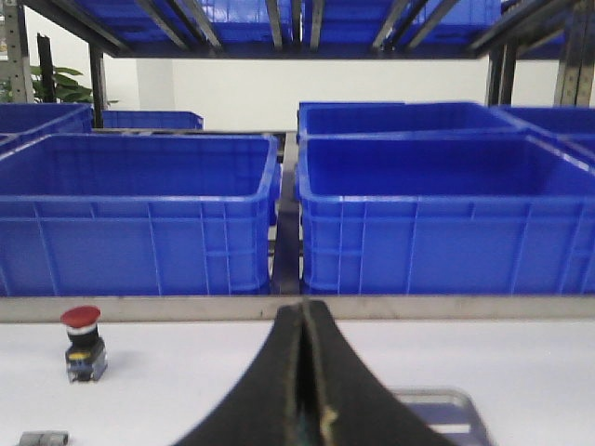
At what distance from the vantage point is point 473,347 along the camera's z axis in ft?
1.747

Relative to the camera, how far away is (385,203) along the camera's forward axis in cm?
54.2

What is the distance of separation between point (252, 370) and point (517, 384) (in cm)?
47.7

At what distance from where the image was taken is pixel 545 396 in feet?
1.490

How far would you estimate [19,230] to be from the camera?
22.50 inches

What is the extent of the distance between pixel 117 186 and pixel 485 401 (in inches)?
26.97

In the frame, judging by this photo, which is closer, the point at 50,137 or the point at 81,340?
the point at 81,340

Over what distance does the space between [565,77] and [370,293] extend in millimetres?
1003

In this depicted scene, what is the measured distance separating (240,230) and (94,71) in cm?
134.4

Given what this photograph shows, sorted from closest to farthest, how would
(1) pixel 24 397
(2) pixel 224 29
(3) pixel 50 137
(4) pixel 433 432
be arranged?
(4) pixel 433 432
(1) pixel 24 397
(3) pixel 50 137
(2) pixel 224 29

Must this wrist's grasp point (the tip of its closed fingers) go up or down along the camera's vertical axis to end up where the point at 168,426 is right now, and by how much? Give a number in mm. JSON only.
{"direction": "down", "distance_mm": 165}

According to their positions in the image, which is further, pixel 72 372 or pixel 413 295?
pixel 413 295

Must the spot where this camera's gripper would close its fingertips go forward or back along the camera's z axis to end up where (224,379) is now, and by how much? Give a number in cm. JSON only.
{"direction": "forward", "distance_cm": 37.0}

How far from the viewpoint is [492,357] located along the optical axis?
20.35 inches

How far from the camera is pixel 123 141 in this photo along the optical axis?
80.7cm

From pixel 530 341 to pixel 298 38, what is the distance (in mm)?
1303

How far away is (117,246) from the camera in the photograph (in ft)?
1.898

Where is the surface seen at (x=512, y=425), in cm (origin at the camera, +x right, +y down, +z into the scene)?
(19.3, 19.3, 41.9)

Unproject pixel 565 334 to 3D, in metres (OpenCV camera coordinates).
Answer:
(0.319, 0.146, 0.555)

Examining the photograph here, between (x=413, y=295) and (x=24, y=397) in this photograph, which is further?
(x=413, y=295)

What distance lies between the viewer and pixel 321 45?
5.419 feet

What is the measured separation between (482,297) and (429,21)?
0.988 metres

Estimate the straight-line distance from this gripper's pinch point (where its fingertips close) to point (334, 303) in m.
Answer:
0.486

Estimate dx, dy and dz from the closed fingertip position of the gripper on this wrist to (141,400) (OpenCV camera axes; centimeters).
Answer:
(-16.0, 15.5, 34.2)

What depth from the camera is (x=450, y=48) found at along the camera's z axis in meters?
1.687

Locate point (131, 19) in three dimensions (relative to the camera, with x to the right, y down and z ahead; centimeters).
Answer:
(-48.4, -55.2, 131.1)

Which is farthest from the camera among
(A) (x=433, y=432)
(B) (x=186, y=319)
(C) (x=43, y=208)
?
(B) (x=186, y=319)
